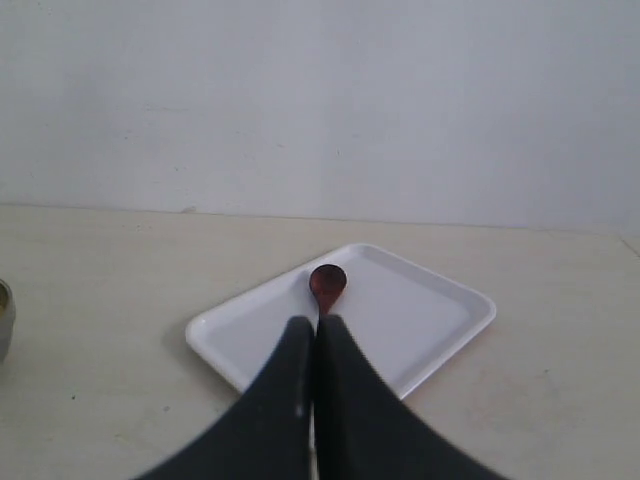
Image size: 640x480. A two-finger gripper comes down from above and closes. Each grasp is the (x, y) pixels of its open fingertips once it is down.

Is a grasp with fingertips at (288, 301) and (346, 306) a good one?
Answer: No

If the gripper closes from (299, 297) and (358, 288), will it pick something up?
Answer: Yes

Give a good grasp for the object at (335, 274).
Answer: [[299, 290], [354, 296]]

